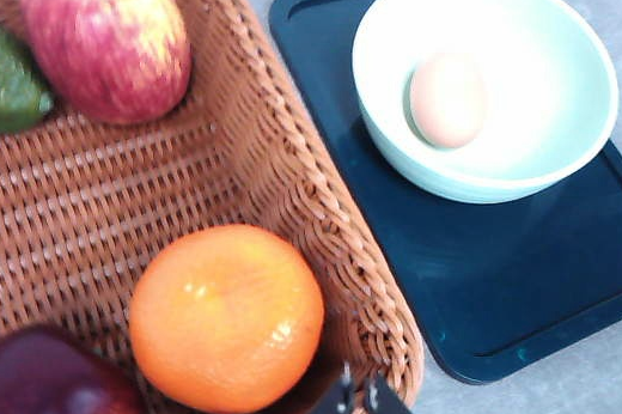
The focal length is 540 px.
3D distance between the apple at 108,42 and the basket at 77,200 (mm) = 81
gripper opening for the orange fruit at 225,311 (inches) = 2.9
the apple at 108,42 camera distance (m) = 0.239
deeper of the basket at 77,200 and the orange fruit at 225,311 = basket
